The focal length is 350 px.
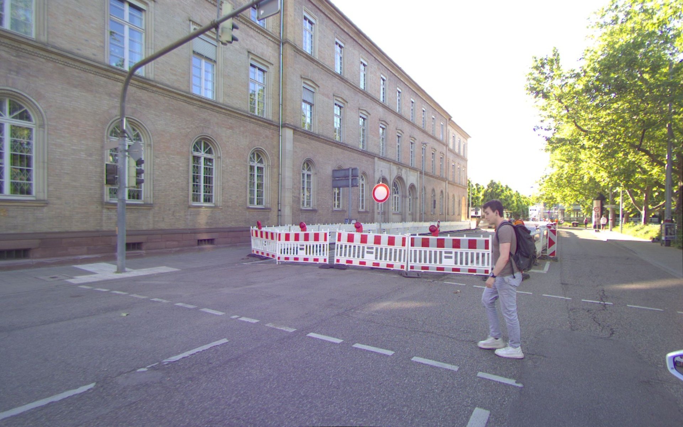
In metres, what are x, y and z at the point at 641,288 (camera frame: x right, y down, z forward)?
(6.85, 1.60, 8.07)

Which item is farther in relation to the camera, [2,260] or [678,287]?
[2,260]

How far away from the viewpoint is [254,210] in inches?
662

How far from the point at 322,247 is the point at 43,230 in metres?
9.95

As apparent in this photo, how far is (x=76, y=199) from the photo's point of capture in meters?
10.6

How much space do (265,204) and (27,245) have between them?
9354 mm

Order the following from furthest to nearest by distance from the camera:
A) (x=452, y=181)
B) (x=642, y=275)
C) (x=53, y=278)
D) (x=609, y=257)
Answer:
1. (x=452, y=181)
2. (x=609, y=257)
3. (x=642, y=275)
4. (x=53, y=278)

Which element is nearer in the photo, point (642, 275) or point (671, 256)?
point (642, 275)

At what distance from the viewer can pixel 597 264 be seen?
1191 cm

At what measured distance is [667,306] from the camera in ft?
21.2

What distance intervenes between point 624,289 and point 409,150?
89.3ft

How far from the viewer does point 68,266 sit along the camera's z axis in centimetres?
978

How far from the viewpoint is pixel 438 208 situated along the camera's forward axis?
4153cm

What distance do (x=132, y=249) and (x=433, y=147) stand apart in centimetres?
3384

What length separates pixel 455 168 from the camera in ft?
162

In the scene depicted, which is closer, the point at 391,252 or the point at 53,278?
the point at 53,278

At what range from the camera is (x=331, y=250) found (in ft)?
56.3

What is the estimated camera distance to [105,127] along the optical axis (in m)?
11.2

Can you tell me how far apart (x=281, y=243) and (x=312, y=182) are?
6.41 meters

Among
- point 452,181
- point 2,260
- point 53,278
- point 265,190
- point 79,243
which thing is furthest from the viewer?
point 452,181

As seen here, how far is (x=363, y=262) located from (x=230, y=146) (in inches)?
349

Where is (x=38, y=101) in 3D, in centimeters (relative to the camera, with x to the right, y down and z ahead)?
(-854, -308, 980)

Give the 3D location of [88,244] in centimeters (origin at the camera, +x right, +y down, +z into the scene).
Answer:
(-787, 85, 1080)
